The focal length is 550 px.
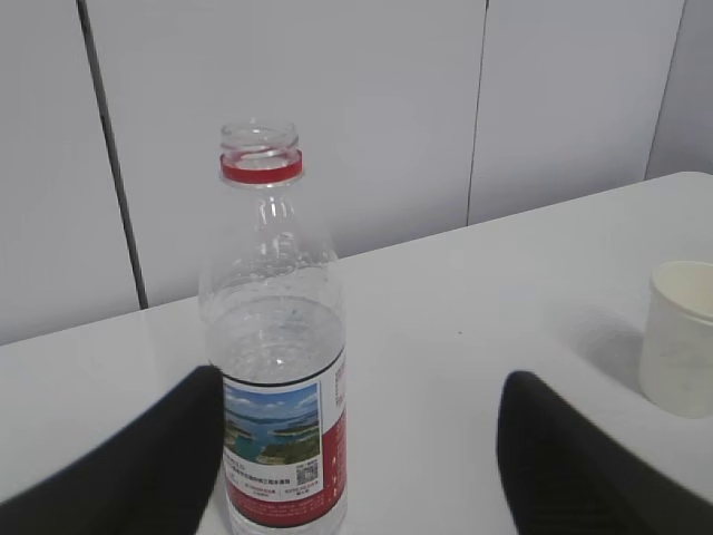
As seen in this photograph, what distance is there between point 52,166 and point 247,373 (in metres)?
0.302

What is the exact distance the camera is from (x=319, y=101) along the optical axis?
51.9cm

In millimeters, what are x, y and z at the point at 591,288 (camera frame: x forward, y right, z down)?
(534, 227, 38)

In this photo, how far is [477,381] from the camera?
414 mm

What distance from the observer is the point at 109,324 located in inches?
19.02

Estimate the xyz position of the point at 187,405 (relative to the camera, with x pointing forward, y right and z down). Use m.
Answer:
(0.095, -0.029, 0.027)

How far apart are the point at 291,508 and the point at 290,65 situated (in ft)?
1.210

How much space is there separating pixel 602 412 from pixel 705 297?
11.1 cm

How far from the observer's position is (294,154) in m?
0.211

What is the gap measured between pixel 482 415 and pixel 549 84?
1.468 feet

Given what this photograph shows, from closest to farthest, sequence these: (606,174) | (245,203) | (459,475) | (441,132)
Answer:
1. (245,203)
2. (459,475)
3. (441,132)
4. (606,174)

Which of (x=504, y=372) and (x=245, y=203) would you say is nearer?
(x=245, y=203)

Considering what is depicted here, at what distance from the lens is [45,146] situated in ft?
1.374

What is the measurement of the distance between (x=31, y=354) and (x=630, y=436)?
451 mm

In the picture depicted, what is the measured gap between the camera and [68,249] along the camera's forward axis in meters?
0.459

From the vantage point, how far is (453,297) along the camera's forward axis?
52.2cm

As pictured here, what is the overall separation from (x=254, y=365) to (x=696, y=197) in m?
0.727

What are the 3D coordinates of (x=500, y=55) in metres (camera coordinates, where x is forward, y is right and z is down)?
(0.607, 0.159, -0.214)

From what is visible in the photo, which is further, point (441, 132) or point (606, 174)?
point (606, 174)

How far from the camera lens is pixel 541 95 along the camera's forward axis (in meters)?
0.667

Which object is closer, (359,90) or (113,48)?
(113,48)

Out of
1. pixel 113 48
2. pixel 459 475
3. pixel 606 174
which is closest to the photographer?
pixel 459 475

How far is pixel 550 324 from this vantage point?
479mm
